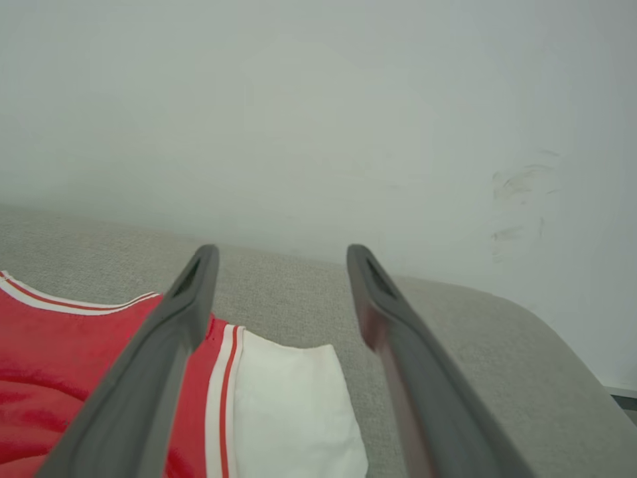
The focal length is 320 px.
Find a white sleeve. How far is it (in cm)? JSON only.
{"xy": [298, 440], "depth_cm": 20.7}
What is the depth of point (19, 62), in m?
0.512
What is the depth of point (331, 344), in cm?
28.6
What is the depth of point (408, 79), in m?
0.461
